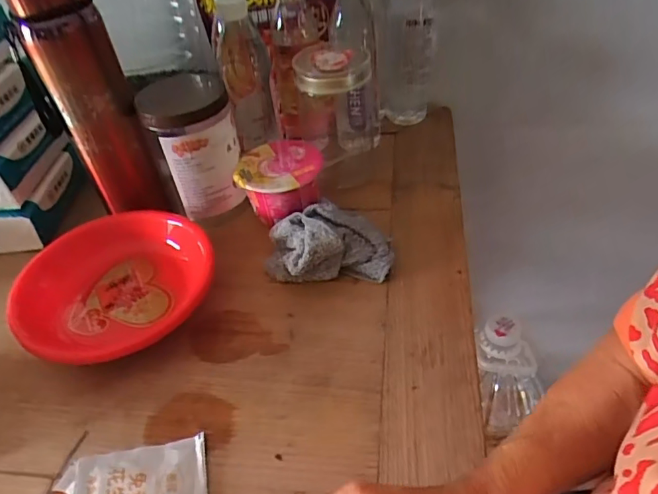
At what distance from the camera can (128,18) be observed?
0.718 meters

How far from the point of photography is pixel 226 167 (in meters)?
0.567

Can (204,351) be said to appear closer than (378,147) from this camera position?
Yes

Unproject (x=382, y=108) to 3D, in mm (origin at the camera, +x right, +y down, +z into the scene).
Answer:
(78, -203, 741)

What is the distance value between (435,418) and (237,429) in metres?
0.164

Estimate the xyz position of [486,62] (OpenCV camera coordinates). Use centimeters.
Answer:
(25.5, -29.9, 82.0)

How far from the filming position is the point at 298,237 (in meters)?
0.525

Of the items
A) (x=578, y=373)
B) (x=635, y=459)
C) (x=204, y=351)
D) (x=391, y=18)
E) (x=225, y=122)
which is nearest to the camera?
(x=635, y=459)

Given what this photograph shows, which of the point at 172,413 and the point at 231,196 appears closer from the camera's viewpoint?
the point at 172,413

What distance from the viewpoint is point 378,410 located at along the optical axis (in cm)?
41.9

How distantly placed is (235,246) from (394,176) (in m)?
0.217

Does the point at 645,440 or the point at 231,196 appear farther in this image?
the point at 231,196

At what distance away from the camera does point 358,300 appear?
506mm

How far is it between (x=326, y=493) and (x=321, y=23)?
547mm

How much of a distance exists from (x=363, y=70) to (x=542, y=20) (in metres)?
0.493

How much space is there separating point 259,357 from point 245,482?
112mm

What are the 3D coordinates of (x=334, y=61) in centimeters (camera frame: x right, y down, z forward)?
(0.6, -19.9, 54.0)

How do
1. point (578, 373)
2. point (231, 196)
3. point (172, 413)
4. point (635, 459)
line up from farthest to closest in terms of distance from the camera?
1. point (231, 196)
2. point (172, 413)
3. point (578, 373)
4. point (635, 459)

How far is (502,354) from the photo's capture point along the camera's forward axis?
0.893 meters

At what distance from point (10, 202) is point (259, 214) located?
270 millimetres

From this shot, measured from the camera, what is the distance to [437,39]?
0.685 m

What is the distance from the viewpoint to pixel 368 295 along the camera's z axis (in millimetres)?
508

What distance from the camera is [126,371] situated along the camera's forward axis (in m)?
0.466
